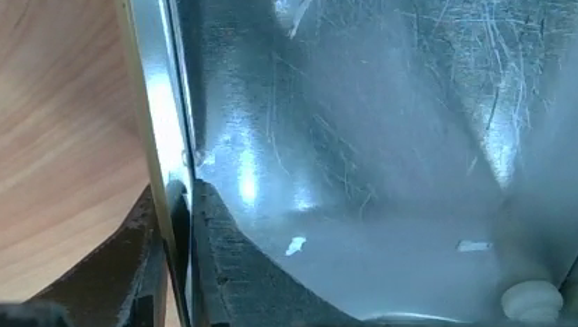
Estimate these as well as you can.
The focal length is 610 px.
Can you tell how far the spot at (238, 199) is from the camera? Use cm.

18 cm

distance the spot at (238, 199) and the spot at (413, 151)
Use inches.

2 in

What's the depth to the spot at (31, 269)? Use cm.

19 cm

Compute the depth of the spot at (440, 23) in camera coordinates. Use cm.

15 cm

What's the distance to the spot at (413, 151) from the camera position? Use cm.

18 cm

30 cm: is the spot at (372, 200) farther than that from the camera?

no

